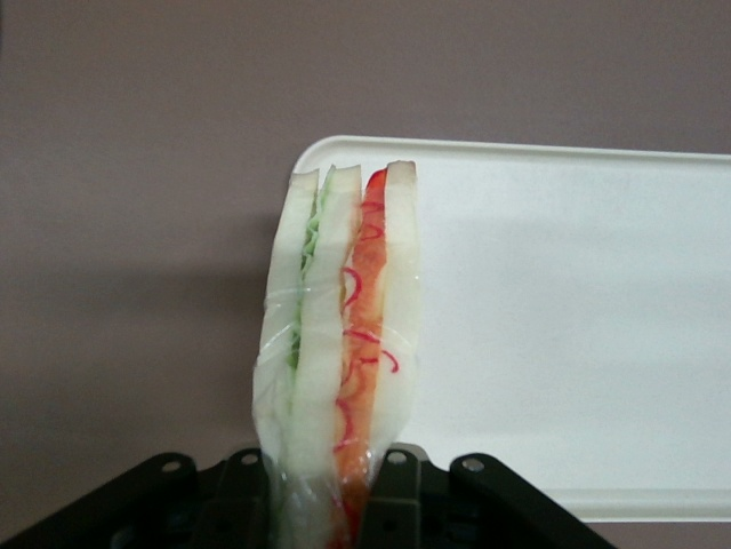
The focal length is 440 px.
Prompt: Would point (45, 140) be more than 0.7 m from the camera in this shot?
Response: no

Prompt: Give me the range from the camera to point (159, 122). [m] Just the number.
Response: 0.288

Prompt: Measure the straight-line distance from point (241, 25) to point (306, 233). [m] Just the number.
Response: 0.205

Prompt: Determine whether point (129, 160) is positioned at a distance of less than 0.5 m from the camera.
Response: yes

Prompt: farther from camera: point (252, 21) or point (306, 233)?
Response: point (252, 21)

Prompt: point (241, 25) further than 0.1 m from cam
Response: yes

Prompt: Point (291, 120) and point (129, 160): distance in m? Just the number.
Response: 0.109

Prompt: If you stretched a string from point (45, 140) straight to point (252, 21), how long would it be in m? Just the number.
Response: 0.155

